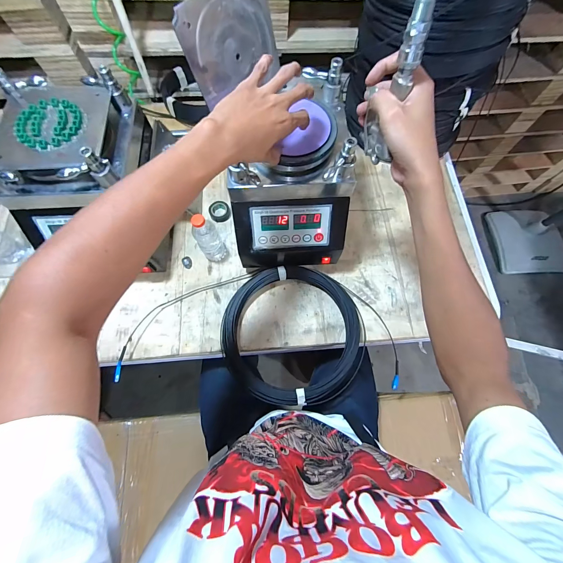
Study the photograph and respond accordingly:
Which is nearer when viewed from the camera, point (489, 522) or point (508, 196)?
point (489, 522)

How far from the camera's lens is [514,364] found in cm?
140.9

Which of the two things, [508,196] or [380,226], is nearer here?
[380,226]

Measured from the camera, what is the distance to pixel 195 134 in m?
0.302

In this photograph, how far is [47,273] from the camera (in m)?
0.205

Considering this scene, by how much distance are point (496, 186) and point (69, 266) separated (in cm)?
205.0

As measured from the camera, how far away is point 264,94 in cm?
35.3

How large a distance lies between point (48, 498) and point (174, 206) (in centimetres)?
23.6

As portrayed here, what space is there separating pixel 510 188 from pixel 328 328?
67.09 inches

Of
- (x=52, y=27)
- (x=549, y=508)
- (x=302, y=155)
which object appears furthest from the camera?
(x=52, y=27)

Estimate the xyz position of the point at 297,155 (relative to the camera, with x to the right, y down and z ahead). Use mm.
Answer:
(25, -205, 454)

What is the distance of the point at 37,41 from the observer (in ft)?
2.596

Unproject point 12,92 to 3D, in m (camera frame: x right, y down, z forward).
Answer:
(-0.472, -0.332, 0.490)

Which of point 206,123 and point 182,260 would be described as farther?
point 182,260

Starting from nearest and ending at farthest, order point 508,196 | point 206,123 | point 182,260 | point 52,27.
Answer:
point 206,123
point 182,260
point 52,27
point 508,196

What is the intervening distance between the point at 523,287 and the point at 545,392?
52.9 centimetres

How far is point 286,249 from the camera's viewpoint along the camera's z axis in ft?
1.899

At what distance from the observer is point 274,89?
356mm

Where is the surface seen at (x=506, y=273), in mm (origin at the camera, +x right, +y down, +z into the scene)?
(1231, -45, 1523)

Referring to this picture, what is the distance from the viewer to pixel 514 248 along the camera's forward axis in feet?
4.995

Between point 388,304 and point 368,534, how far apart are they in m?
0.489

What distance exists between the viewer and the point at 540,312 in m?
1.478

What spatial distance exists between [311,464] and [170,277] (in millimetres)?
492
